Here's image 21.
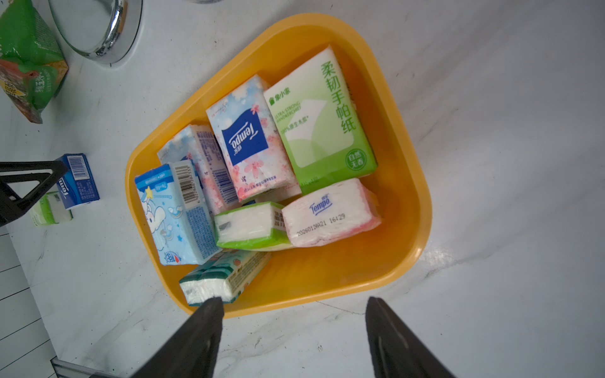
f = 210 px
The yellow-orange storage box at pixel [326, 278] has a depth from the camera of 16 centimeters.
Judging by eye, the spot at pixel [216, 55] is 22 centimeters from the camera.
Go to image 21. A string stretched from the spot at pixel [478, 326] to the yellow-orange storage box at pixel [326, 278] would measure 13 centimeters.
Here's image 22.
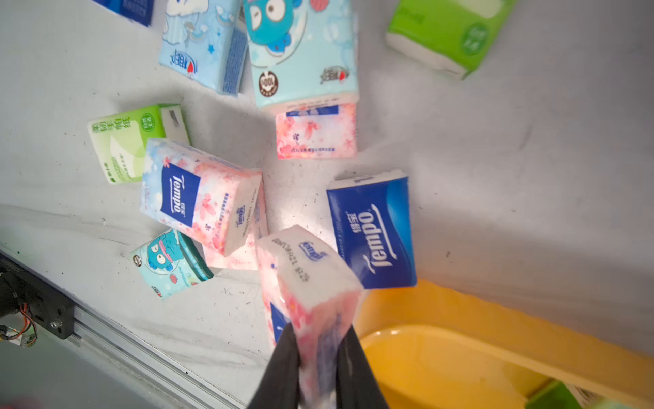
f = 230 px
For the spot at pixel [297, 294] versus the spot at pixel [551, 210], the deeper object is the spot at pixel [551, 210].
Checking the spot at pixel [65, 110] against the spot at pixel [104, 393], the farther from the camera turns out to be the spot at pixel [104, 393].
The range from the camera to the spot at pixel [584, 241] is 15 centimeters.
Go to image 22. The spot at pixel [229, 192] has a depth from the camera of 14 centimeters.
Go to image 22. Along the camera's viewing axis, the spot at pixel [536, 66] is 13 centimeters out.
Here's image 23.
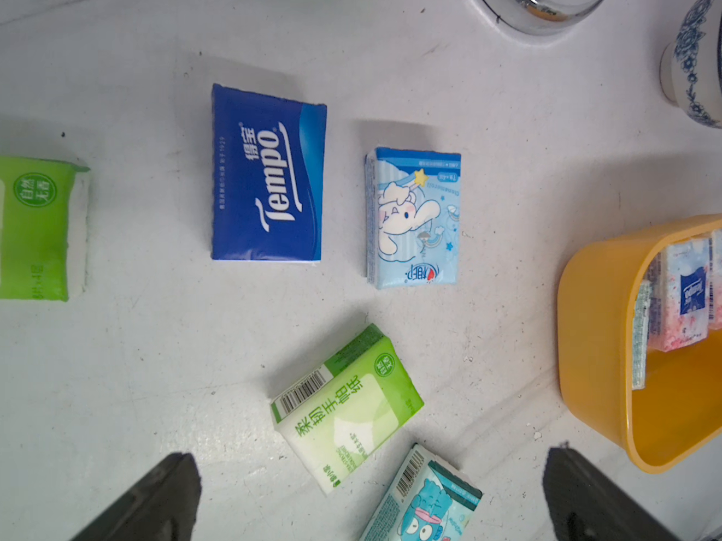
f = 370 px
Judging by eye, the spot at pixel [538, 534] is 33 centimeters from the camera.
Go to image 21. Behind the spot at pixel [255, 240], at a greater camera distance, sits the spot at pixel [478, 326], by 3 centimeters.
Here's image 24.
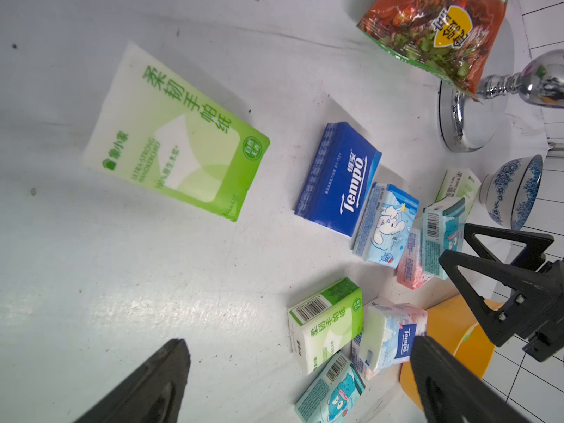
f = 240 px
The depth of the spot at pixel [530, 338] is 19 centimeters.
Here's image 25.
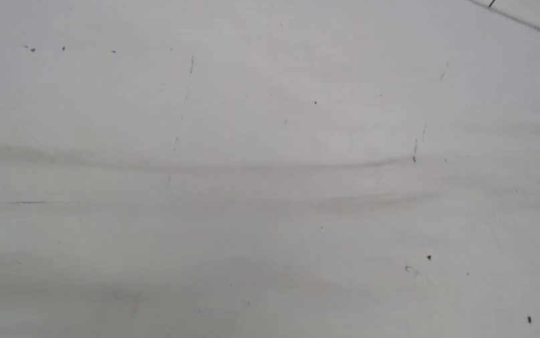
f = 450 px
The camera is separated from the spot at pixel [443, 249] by 23 centimeters.
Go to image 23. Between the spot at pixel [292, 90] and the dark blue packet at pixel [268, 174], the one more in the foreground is the dark blue packet at pixel [268, 174].
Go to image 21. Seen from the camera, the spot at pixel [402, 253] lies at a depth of 13 centimeters.
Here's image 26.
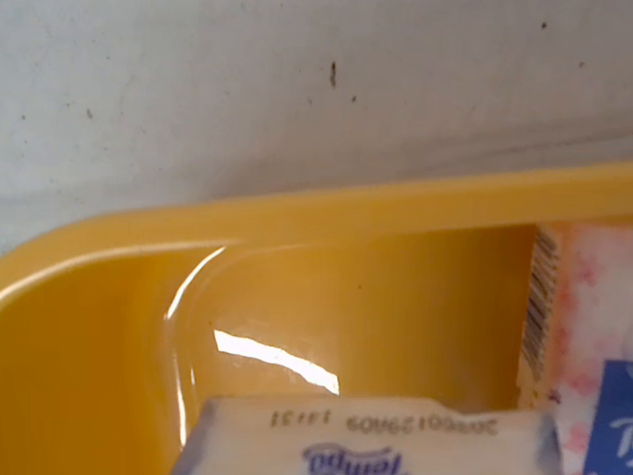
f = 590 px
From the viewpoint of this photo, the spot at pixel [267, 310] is 15 centimeters away.
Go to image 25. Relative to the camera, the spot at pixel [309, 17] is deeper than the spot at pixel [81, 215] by 13 centimeters.
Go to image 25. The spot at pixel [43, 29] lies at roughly 24 centimeters from the camera.
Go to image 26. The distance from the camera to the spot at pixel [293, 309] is 15 centimeters.
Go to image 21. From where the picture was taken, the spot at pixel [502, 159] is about 15 centimeters away.
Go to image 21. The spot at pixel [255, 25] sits 20 centimeters from the camera.
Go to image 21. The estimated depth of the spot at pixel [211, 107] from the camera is 17 centimeters.
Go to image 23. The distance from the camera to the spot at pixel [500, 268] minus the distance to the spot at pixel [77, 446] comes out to 9 centimeters.
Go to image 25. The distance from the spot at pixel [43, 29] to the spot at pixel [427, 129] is 23 centimeters.
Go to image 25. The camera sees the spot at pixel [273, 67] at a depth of 28 centimeters.
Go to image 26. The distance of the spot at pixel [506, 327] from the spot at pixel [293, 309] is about 5 centimeters.
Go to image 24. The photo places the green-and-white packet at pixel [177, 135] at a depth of 11 centimeters.
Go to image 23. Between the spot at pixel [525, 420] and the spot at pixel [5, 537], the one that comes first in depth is the spot at pixel [5, 537].
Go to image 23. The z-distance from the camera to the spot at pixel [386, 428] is 21 centimeters.
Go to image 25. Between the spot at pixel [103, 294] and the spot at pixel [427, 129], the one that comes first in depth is the spot at pixel [103, 294].
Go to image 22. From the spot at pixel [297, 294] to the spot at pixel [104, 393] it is 49 centimeters.
